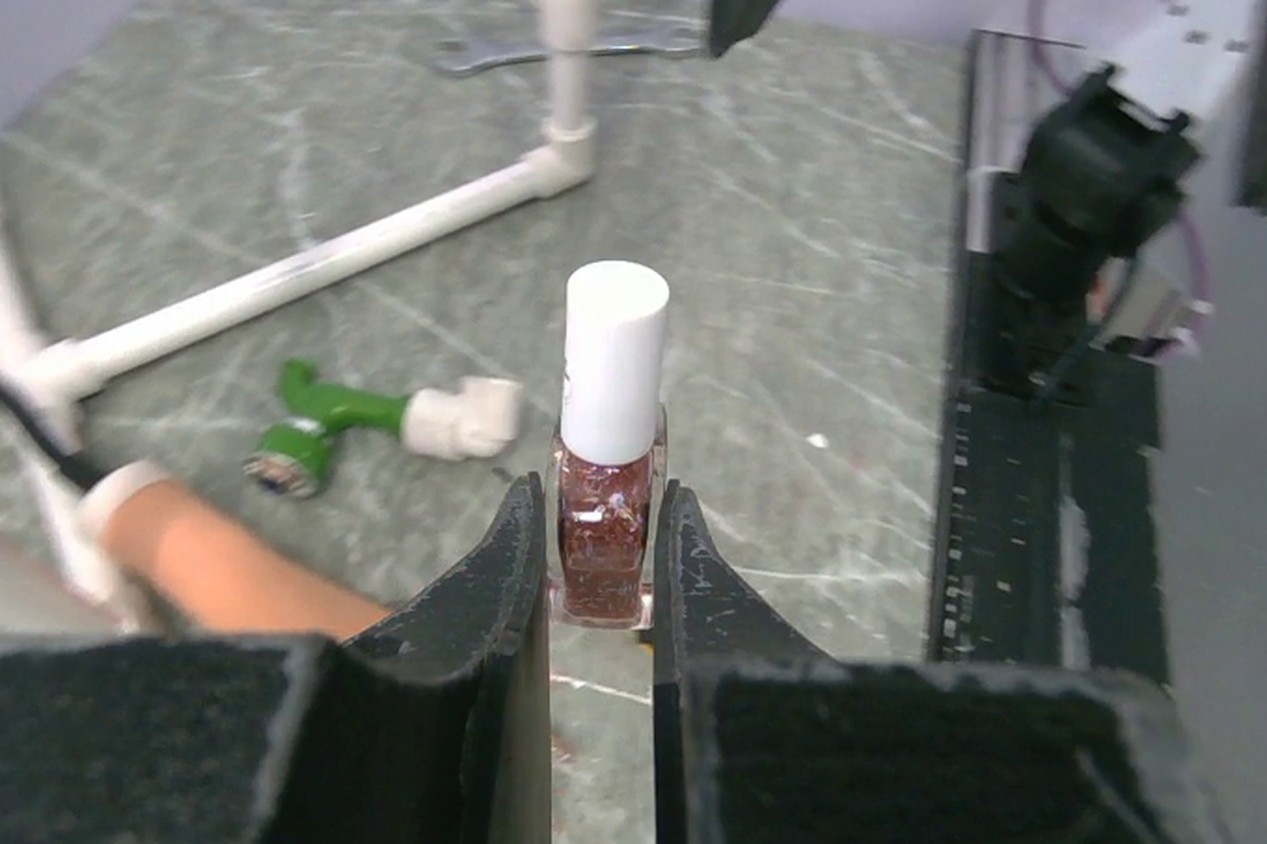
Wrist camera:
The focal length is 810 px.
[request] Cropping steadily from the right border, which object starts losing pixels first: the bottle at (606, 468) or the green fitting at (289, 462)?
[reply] the bottle
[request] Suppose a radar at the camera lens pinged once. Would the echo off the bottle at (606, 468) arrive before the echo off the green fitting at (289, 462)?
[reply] yes
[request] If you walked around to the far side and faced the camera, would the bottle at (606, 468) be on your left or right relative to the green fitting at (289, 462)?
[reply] left
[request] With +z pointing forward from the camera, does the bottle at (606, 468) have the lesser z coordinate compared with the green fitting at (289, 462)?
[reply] yes
